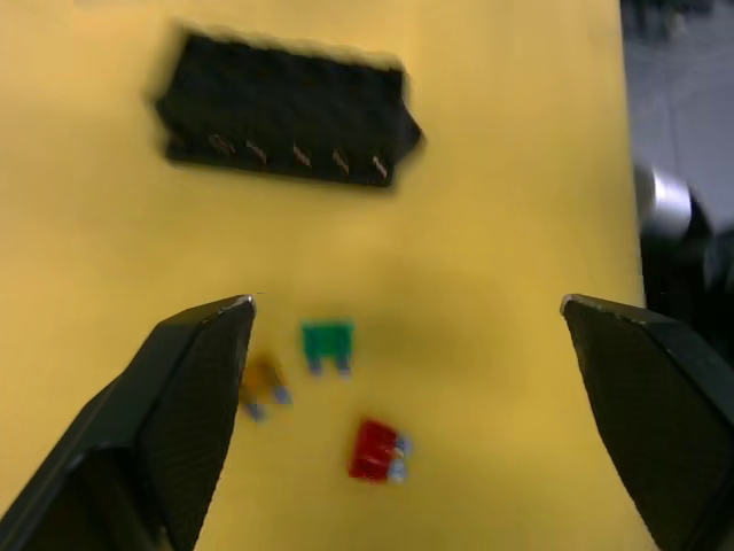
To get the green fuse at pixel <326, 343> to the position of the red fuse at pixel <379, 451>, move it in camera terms 2 cm right, 3 cm down and 2 cm back.
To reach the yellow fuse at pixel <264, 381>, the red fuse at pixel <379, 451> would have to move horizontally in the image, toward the left.
